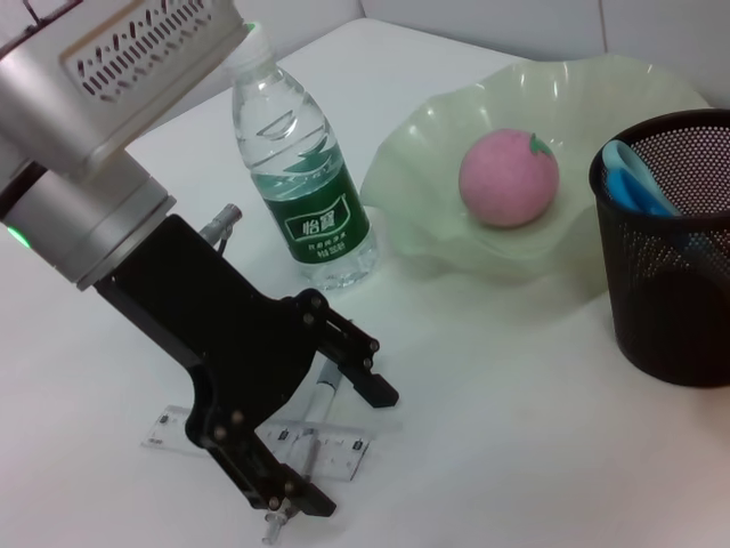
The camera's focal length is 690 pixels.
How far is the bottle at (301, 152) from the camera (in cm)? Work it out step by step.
Physical size ≈ 5.6 cm
Endpoints: (252, 177), (334, 137)
Apparent size = sqrt((334 - 252)^2 + (177 - 137)^2) = 91 px
Depth = focal length * physical size / apparent size = 690 * 5.6 / 91 = 42.5 cm
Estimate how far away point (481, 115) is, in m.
0.519
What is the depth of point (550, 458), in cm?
32.6
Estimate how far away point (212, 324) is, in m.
0.281
